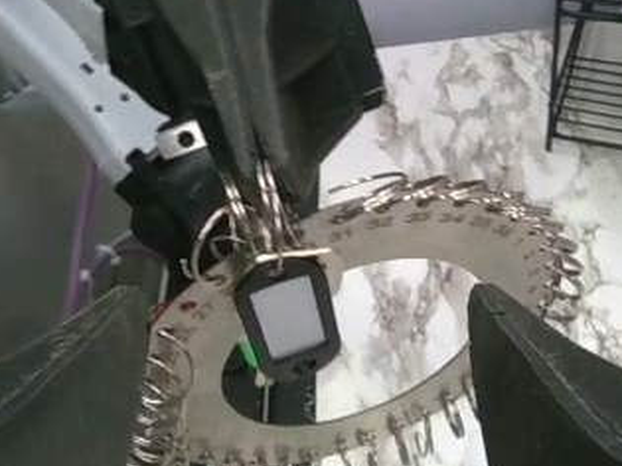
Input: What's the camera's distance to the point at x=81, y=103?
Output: about 500 millimetres
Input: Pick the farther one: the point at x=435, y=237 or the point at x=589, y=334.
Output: the point at x=589, y=334
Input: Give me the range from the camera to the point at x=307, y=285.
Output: about 180 millimetres
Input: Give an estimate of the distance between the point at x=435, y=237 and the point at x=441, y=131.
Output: about 494 millimetres
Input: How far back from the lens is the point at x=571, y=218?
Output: about 602 millimetres
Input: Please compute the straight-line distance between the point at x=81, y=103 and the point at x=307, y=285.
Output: about 364 millimetres
